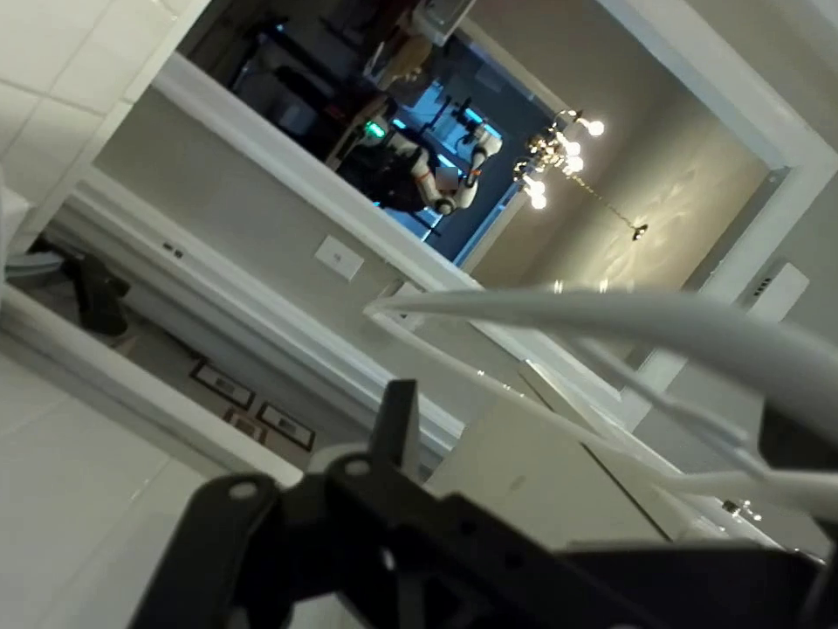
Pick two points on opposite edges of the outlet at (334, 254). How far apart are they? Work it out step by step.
Real span ≈ 11.5 cm
Edges: (320, 244), (357, 271)
Apparent span = √((357 - 320)² + (271 - 244)²) = 46 px
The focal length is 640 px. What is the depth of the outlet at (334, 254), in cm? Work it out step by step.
Distance = focal length · real span / apparent span = 640 · 11.5 / 46 = 160.0 cm
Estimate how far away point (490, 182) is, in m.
4.331
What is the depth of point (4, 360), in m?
0.625
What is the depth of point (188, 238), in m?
1.559
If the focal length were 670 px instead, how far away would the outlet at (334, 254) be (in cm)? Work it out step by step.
Distance = focal length · real span / apparent span = 670 · 11.5 / 46 = 167.5 cm
